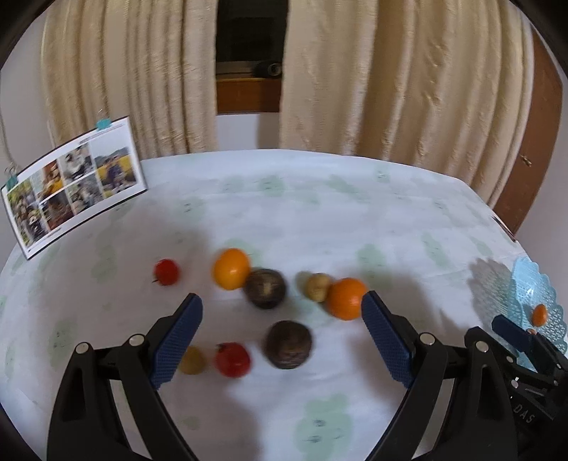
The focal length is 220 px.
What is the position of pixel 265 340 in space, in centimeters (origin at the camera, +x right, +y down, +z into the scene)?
(-1.3, 8.5, 16.0)

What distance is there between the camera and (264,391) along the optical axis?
139mm

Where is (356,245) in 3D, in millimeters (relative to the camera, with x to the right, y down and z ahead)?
(96, 15, 268)

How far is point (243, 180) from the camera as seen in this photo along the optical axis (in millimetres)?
368

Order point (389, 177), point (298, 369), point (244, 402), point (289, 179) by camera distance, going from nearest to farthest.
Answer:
point (244, 402) < point (298, 369) < point (289, 179) < point (389, 177)

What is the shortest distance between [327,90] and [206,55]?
0.343 meters

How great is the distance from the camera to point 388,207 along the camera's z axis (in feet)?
1.118

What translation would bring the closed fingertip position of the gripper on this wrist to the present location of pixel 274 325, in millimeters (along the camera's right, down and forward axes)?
(-5, 39, 35)

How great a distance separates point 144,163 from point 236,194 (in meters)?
0.220

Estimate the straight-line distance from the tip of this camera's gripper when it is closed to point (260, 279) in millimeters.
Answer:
68

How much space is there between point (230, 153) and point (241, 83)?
33.2cm

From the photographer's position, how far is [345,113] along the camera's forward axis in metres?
0.512

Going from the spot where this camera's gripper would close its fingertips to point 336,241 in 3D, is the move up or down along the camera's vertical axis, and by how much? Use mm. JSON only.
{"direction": "up", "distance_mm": 25}

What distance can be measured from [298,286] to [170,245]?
162mm

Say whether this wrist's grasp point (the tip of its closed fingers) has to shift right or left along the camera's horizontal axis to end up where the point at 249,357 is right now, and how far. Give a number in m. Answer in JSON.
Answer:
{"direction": "left", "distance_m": 0.024}

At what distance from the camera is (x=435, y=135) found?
2.146ft

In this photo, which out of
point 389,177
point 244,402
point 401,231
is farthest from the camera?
point 389,177

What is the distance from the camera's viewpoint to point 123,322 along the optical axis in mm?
163

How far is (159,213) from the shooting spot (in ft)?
0.955

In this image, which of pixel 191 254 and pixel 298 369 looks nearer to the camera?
pixel 298 369

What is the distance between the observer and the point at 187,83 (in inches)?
16.21

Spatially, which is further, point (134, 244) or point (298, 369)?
point (134, 244)

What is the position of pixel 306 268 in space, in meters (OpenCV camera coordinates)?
(0.028, 0.037, 0.237)

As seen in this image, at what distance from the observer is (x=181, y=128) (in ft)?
1.606

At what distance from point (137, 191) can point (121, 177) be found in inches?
1.61

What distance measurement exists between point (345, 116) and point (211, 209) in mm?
452
